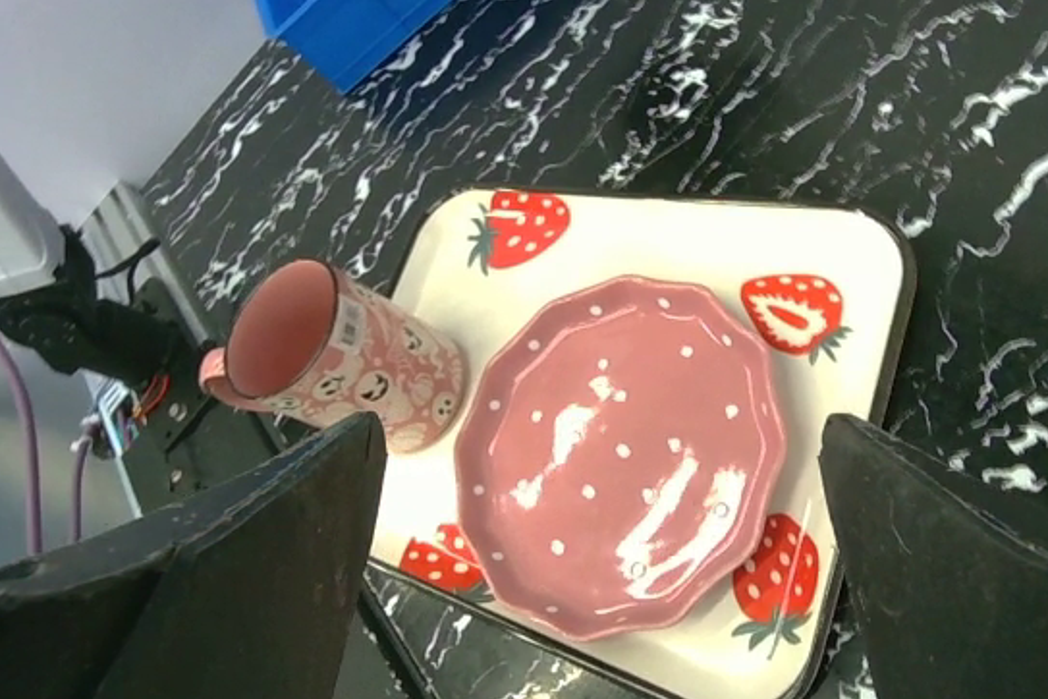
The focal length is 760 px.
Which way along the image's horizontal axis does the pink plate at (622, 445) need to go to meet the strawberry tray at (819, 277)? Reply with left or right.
right
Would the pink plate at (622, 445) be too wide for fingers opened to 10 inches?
No.
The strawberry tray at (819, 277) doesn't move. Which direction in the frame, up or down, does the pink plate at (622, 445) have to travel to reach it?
up
